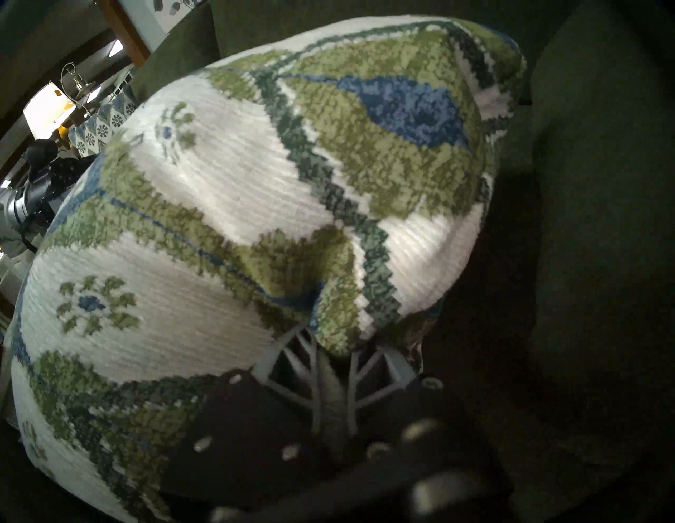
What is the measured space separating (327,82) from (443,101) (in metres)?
0.041

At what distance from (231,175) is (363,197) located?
0.146 feet

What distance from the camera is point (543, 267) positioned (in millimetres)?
123

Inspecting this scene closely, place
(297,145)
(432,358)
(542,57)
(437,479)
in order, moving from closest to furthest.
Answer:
(437,479) < (297,145) < (432,358) < (542,57)

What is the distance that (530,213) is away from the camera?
20.7 centimetres

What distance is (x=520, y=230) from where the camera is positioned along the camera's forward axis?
201 millimetres

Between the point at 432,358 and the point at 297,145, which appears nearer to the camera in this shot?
the point at 297,145

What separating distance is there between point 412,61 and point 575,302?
112 mm

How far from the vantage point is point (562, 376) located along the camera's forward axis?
0.298 feet

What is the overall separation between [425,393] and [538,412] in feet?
0.387

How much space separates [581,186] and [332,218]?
0.124 meters

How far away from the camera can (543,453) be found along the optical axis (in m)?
0.112

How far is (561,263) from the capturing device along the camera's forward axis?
103 millimetres

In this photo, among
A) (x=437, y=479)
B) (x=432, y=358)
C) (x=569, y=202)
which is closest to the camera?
(x=437, y=479)

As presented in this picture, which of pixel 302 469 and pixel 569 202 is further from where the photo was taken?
pixel 569 202

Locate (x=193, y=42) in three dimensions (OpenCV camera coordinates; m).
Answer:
(-0.441, -0.687, 0.669)

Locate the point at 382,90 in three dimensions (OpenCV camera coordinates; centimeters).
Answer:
(1.7, -5.8, 8.3)

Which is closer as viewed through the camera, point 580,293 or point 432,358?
point 580,293

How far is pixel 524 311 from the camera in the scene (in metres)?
0.163

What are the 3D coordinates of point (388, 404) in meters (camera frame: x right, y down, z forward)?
(0.016, 0.042, 0.072)

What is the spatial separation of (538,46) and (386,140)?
1.483 ft

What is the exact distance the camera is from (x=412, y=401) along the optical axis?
71 mm

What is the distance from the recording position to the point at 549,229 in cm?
12.5
